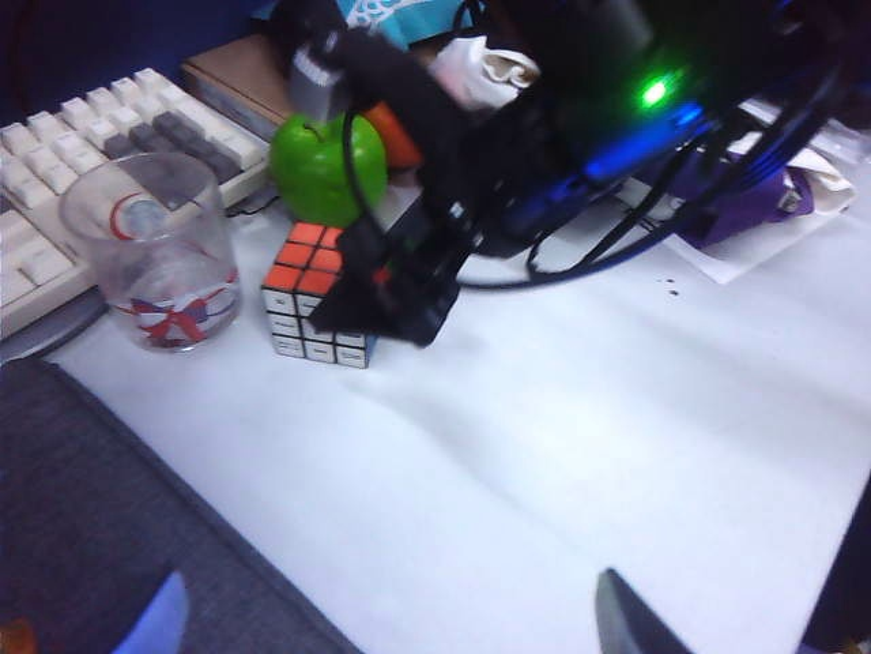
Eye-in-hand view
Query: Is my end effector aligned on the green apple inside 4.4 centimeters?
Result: nope
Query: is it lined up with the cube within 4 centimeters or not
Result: nope
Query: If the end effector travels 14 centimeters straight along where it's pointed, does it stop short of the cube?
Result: yep
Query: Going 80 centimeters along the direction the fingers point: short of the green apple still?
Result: nope
